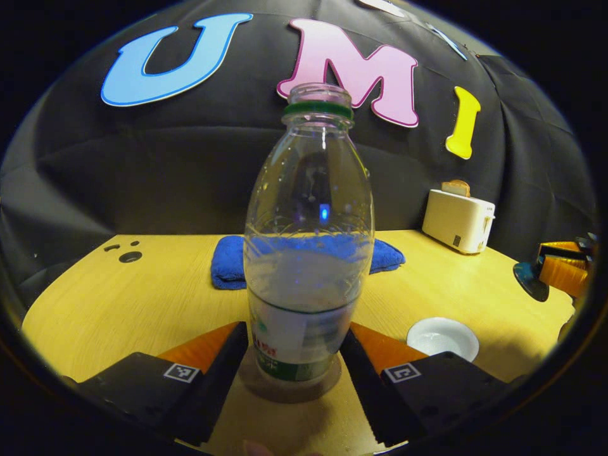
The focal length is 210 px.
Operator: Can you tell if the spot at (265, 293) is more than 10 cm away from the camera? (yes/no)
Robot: no
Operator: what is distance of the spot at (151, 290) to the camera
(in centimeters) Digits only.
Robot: 22.1
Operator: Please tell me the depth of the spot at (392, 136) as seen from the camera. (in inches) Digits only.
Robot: 15.2
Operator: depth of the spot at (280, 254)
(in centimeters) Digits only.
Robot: 7.8
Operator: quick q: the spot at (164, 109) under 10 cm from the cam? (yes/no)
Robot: no
